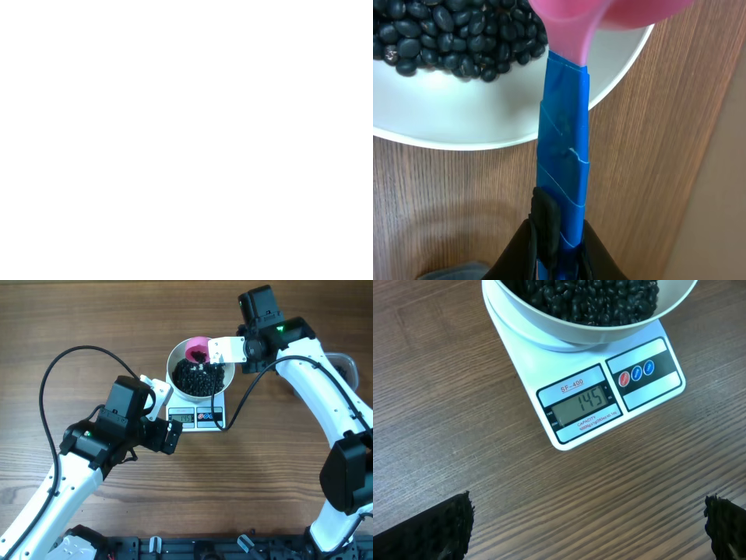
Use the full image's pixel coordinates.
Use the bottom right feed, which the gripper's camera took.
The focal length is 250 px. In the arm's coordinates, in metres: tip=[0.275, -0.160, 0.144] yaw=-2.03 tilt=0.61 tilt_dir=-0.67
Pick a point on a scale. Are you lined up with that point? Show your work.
Scale: pixel (657, 385)
Where the gripper would land if it went straight down: (571, 476)
Gap right in the picture ≈ 0.084 m
Gap up in the picture ≈ 0.091 m
Picture right, in the arm's axes = (cos(yaw), sin(yaw)) = (cos(-2.03), sin(-2.03)) = (-0.443, -0.896)
Picture up, in the arm's axes = (-sin(yaw), cos(yaw)) = (0.896, -0.443)
Move = gap right × picture right + gap up × picture up = 0.084 × (-0.443, -0.896) + 0.091 × (0.896, -0.443) = (0.044, -0.116) m
Target = tip + move = (0.275, -0.160) + (0.044, -0.116) = (0.319, -0.276) m
Distance to move = √(0.044² + (-0.116)²) = 0.124 m
Lined up (within 0.02 m)? 0.124 ≥ 0.02, so no
